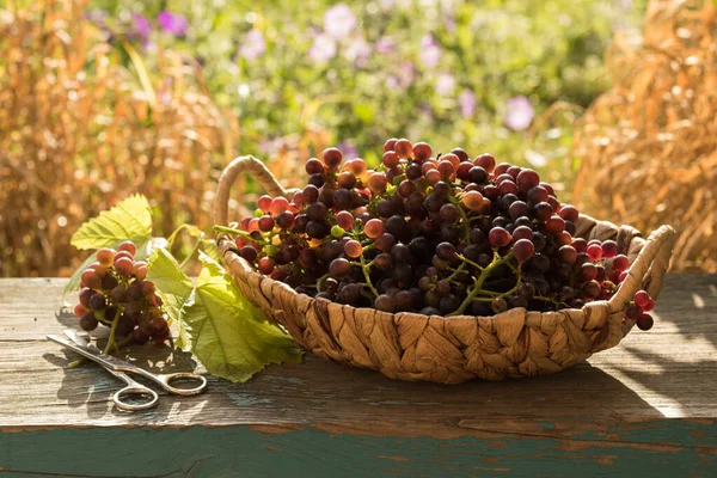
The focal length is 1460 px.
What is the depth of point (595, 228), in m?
1.415
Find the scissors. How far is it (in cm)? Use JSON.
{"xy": [133, 387], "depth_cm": 126.8}
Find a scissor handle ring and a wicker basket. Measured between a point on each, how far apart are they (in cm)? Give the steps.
Scissor handle ring: pixel (184, 377), depth ≈ 130.1 cm
Wicker basket: pixel (458, 332), depth ≈ 119.6 cm
Difference in the image plane ≈ 24.1 cm
Depth difference = 130.1 - 119.6 = 10.5 cm
Total distance = √(difference in the image plane² + depth difference²) = √(24.1² + 10.5²) = 26.3 cm
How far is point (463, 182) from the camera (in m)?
1.310
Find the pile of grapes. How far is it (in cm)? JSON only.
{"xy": [429, 236], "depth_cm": 127.4}
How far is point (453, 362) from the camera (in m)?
1.231
